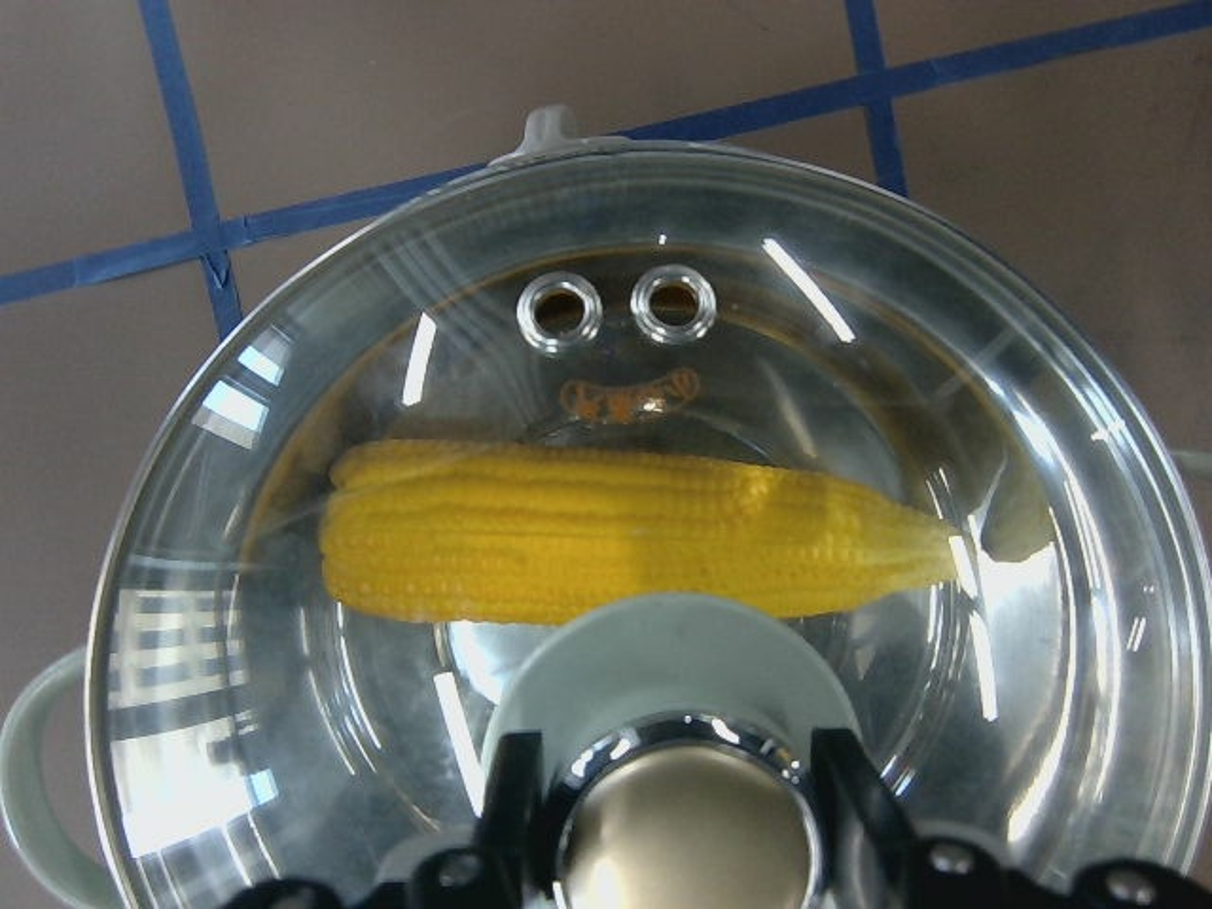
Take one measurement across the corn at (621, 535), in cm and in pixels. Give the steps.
True span ≈ 16.9 cm
Endpoints: (322, 529), (947, 542)
Apparent span = √((947 − 322)² + (542 − 529)²) = 625 px
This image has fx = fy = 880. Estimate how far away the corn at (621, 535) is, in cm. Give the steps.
Distance = focal length × true span ÷ apparent span = 880 × 16.9 ÷ 625 = 23.8 cm
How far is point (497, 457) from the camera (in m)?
0.237
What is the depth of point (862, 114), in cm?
30.8
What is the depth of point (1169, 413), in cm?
31.9
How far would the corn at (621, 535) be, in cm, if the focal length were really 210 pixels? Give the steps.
Distance = focal length × true span ÷ apparent span = 210 × 16.9 ÷ 625 = 5.7 cm
